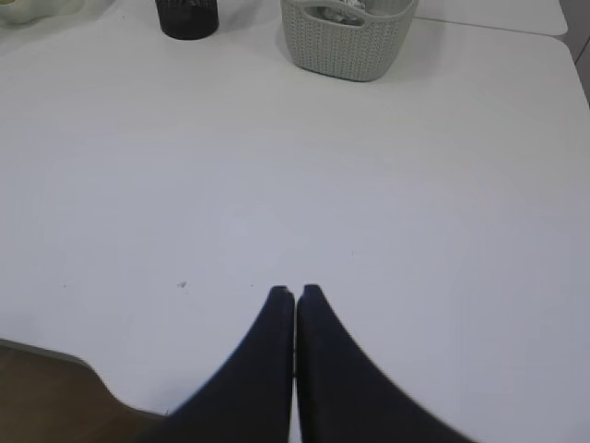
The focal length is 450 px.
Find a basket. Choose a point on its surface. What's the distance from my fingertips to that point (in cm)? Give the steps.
Where the fingertips would meet: at (292, 298), depth ≈ 12.1 cm
Basket: at (357, 53), depth ≈ 52.0 cm
Forward = object depth - fingertip depth = 52.0 - 12.1 = 39.9 cm
Right of the fingertips ≈ 7.0 cm
Down from the fingertips ≈ -19.8 cm
Distance = √(forward² + right² + down²) = √(39.9² + 7.0² + (-19.8)²) = 45.1 cm
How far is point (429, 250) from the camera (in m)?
0.399
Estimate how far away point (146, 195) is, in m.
0.426
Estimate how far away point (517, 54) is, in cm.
61.1
